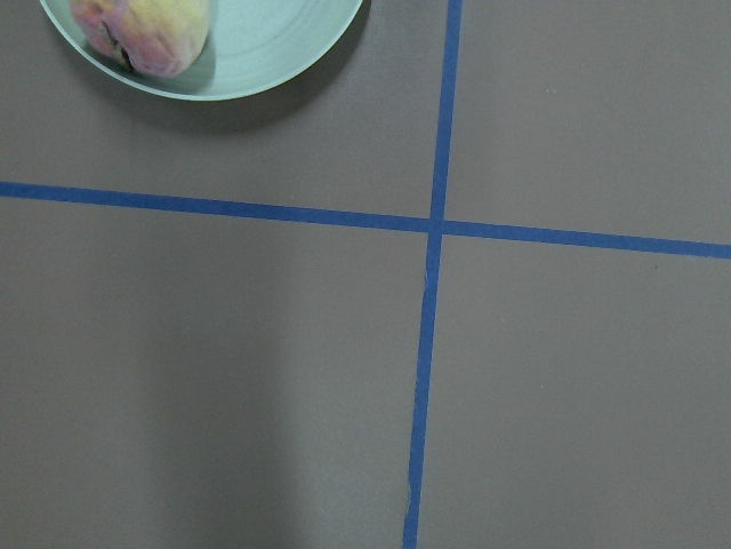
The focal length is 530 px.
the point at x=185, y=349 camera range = 37.1 cm
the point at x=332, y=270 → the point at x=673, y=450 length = 28.9 cm
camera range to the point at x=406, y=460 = 38.3 cm
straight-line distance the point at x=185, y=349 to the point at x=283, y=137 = 16.4 cm
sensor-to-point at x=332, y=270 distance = 37.6 cm
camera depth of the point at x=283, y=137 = 37.1 cm
